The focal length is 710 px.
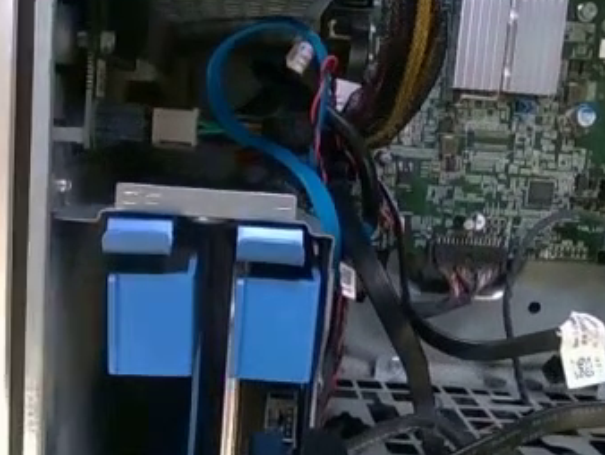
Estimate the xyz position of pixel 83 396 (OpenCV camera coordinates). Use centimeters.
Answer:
(-7.1, 5.5, 22.3)

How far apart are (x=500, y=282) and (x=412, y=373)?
127mm

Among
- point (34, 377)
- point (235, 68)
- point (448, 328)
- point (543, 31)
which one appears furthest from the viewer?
point (448, 328)

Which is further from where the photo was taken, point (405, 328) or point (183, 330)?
point (405, 328)

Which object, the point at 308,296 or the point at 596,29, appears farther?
the point at 596,29

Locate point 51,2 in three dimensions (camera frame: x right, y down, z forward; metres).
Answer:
(-0.055, -0.049, 0.149)

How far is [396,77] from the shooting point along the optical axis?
23.3cm

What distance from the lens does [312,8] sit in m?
0.198

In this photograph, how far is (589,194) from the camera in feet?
1.048

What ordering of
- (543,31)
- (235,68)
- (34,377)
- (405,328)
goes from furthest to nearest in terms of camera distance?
(543,31), (235,68), (405,328), (34,377)

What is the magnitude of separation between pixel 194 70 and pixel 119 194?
0.292 feet

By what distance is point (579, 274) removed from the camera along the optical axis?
0.336 m

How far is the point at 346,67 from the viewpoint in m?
0.285

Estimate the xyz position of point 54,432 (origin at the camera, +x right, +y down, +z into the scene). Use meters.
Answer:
(-0.070, 0.058, 0.194)

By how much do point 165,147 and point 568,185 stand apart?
18.3 cm

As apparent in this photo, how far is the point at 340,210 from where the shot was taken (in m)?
0.225

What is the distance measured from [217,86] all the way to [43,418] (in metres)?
0.118

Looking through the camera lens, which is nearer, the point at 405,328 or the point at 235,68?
the point at 405,328

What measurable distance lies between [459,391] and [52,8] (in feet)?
0.761

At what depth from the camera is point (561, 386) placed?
32.3 centimetres

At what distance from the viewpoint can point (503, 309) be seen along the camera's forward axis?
1.000 ft

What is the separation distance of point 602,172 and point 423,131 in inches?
3.17

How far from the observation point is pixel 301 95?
0.774 ft
